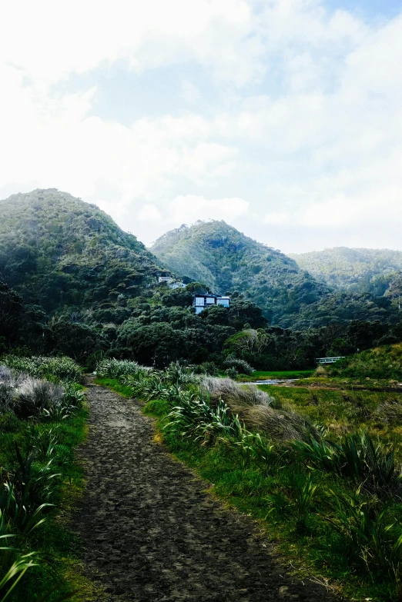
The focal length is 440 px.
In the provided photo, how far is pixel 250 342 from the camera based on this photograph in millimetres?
57188

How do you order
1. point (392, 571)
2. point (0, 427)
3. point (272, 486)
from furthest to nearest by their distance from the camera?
1. point (0, 427)
2. point (272, 486)
3. point (392, 571)

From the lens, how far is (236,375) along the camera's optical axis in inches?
1454

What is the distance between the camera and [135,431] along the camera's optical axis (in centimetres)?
1172

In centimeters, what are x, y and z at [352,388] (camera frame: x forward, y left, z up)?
(2495, -866, -502)

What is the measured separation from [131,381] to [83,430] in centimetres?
1116

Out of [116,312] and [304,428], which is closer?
[304,428]

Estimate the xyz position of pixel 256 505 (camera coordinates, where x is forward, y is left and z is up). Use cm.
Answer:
(580, -73, -272)

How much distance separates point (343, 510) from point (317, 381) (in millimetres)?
26477

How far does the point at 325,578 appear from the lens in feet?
12.9

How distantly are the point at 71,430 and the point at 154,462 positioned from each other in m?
3.02

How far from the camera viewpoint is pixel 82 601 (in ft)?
11.6

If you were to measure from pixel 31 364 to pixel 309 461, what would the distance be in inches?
797

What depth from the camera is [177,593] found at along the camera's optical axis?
373 cm

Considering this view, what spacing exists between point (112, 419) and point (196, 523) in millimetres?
8852

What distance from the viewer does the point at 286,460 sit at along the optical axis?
704cm

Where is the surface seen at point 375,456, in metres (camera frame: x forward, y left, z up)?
(6.24, -2.50, -2.23)

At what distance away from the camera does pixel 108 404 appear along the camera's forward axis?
17.5m

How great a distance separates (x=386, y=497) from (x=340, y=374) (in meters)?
31.4

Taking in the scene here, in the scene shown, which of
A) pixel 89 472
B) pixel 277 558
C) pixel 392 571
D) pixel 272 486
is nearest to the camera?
pixel 392 571

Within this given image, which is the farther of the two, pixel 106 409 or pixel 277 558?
pixel 106 409

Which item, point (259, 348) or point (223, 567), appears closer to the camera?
point (223, 567)

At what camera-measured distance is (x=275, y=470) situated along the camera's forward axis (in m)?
6.70
